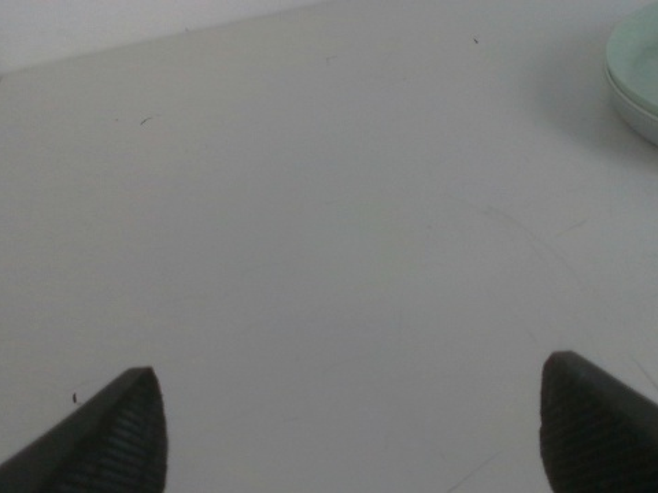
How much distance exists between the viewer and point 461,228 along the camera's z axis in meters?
0.327

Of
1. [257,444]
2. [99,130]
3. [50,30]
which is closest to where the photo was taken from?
[257,444]

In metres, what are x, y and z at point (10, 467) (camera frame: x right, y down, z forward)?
(-0.041, 0.029, 0.082)

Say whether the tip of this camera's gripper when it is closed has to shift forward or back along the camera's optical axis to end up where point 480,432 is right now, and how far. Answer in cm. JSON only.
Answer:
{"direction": "forward", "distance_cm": 11.7}

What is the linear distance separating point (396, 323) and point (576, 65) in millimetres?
275

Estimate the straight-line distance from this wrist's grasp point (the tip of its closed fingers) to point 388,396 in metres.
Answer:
0.142

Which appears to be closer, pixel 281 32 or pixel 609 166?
pixel 609 166

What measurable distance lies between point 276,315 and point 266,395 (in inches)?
1.81

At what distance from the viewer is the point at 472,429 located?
237 millimetres

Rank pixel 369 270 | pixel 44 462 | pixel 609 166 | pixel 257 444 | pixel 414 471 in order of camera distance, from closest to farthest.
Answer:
pixel 44 462 < pixel 414 471 < pixel 257 444 < pixel 369 270 < pixel 609 166

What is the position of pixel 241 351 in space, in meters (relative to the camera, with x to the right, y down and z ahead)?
(-0.040, 0.048, 0.287)

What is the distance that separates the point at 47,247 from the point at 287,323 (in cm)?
17.1

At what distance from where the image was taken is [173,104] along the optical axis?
0.491 metres

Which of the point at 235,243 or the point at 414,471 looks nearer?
the point at 414,471

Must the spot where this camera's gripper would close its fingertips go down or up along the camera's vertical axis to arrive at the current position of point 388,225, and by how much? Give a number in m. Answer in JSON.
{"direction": "up", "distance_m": 0.041}

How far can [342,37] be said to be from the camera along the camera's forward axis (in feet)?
1.785

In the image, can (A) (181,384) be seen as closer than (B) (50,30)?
Yes

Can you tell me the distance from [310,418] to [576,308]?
0.126 m

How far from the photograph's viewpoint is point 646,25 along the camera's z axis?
1.390 ft

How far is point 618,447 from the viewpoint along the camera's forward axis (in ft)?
0.288

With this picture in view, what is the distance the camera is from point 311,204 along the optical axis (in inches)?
14.34

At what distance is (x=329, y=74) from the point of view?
490 millimetres

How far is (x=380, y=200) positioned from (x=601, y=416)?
0.269m

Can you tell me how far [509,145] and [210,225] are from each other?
7.36 inches

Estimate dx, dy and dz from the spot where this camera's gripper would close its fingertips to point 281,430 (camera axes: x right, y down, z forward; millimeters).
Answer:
(-26, 45, 133)

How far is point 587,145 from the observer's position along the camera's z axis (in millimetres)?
366

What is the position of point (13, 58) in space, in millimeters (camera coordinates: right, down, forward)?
(-292, -174, 585)
